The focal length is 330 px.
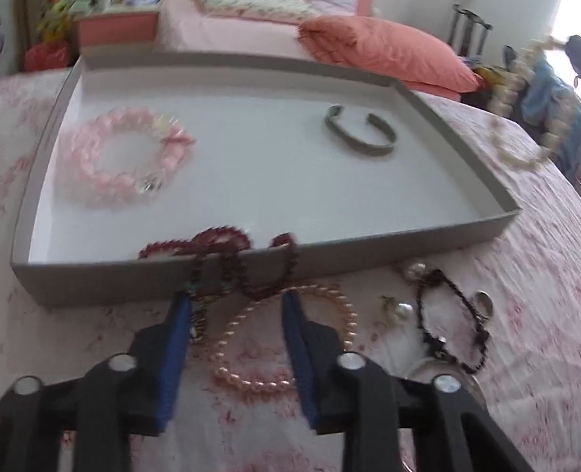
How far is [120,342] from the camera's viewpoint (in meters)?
0.119

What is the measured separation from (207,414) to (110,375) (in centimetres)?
6.2

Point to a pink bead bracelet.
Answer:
(122, 157)

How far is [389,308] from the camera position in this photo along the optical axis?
16.4cm

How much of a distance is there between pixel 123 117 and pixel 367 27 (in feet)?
4.010

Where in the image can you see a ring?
(484, 303)

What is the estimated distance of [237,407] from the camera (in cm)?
11.8

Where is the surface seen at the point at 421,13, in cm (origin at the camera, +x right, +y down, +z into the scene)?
(125.1, -189.7, 221.2)

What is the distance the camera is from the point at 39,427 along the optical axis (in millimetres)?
45

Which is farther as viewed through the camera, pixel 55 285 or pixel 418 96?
pixel 418 96

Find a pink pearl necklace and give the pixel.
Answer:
[281,348]

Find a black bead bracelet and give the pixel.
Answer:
(451, 327)

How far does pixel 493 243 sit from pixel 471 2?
128.10 inches

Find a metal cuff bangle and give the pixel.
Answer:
(361, 133)

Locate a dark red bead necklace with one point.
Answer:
[233, 256]

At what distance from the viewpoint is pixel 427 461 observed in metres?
0.059

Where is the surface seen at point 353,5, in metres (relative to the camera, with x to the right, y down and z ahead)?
(0.500, -1.552, 1.805)

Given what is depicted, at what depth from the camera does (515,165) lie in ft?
1.241

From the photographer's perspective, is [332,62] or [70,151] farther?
[332,62]

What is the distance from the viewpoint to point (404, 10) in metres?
2.152

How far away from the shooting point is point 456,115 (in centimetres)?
41.7

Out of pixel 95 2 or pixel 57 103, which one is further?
pixel 95 2

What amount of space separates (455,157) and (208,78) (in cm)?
24.0
